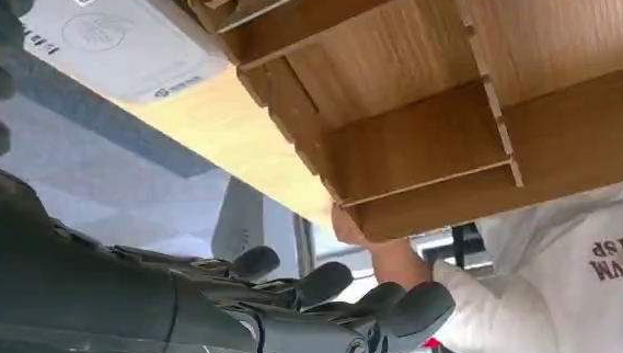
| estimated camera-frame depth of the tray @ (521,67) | 10.6 inches |
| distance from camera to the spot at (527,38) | 9.9 inches |
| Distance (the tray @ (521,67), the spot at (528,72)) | 0.3 inches |
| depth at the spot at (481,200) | 11.0 inches |
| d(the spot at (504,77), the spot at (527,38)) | 1.1 inches |
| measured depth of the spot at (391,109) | 12.0 inches |
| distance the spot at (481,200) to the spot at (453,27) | 4.0 inches |
